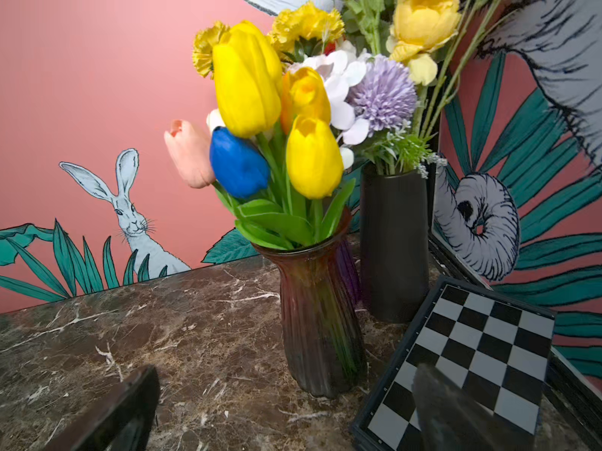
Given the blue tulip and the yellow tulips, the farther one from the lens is the blue tulip.
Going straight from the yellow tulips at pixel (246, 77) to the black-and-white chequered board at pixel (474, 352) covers 346 millimeters.
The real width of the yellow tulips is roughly 40 millimeters.
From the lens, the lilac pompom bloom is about 199 millimeters away.
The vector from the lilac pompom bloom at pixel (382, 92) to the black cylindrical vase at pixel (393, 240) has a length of 174 millimeters.
